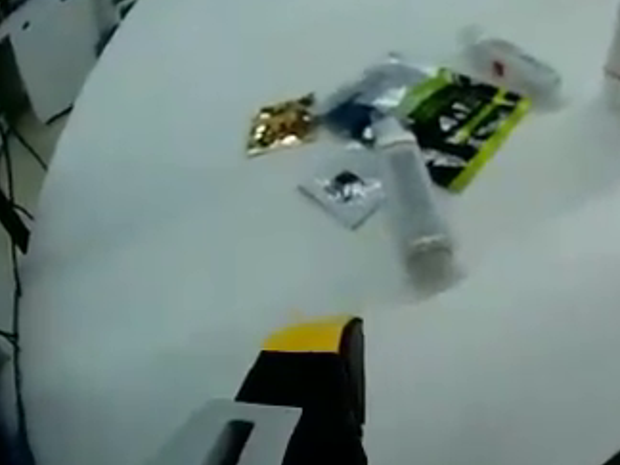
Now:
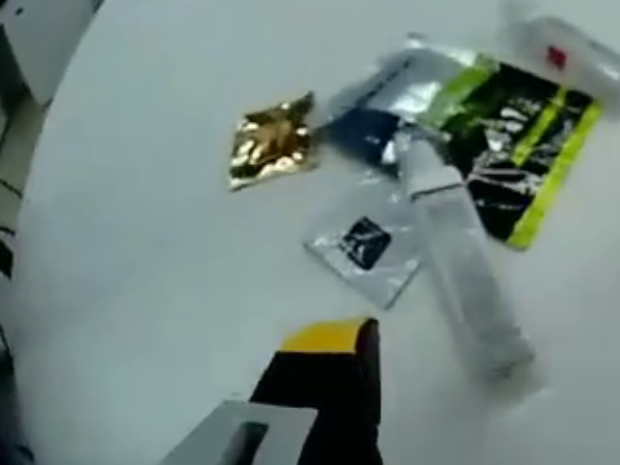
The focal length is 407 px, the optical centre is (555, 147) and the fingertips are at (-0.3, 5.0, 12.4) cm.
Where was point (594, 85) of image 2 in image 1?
[524, 87]
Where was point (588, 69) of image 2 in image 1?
[520, 76]
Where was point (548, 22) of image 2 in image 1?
[492, 42]
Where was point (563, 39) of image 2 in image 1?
[503, 54]
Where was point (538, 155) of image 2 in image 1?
[477, 135]
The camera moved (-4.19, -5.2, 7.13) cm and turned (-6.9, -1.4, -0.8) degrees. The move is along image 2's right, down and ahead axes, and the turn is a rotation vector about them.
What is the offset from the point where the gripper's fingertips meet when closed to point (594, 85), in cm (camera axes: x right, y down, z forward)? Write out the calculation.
Same point in image 1: (524, 87)
Lens distortion: small
Corrected for the turn = (524, 87) rotated by (6.9, 1.4, 0.8) degrees = (535, 36)
Shift in x = 535 - 594 = -59 px
Pixels from centre = 535 - 555 = -20 px
Depth = (focal length * move right - pixels from centre * move ahead) / shift = (407 * (-4.19) - (-20) * 7.13) / (-59) = (-1705.33 - (-142.6)) / (-59) = -1562.73 / (-59) = 26.5 cm
Right of the camera = (x - centre x) * depth / focal length = (594 - 555) * 26.5 / 407 = 2.5 cm
Down from the camera = (y - centre y) * depth / focal length = (85 - 147) * 26.5 / 407 = -4.0 cm
From the fingertips = (right, down, depth) - fingertips = (2.5, -4.0, 26.5) - (-0.3, 5.0, 12.4) = (2.8, -9.0, 14.1) cm
If I closed now, would that point be between the fingertips? no
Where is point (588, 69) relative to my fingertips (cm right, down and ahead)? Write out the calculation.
Same point in image 1: (520, 76)
Lens distortion: small
Corrected for the turn = (520, 76) rotated by (6.9, 1.4, 0.8) degrees = (531, 24)
Shift in x = 531 - 588 = -57 px
Pixels from centre = 531 - 555 = -24 px
Depth = (focal length * move right - pixels from centre * move ahead) / shift = (407 * (-4.19) - (-24) * 7.13) / (-57) = (-1705.33 - (-171.12)) / (-57) = -1534.21 / (-57) = 26.9 cm
Right of the camera = (x - centre x) * depth / focal length = (588 - 555) * 26.9 / 407 = 2.2 cm
Down from the camera = (y - centre y) * depth / focal length = (69 - 147) * 26.9 / 407 = -5.2 cm
From the fingertips = (right, down, depth) - fingertips = (2.2, -5.2, 26.9) - (-0.3, 5.0, 12.4) = (2.5, -10.2, 14.5) cm
If I closed now, would that point be between the fingertips? no
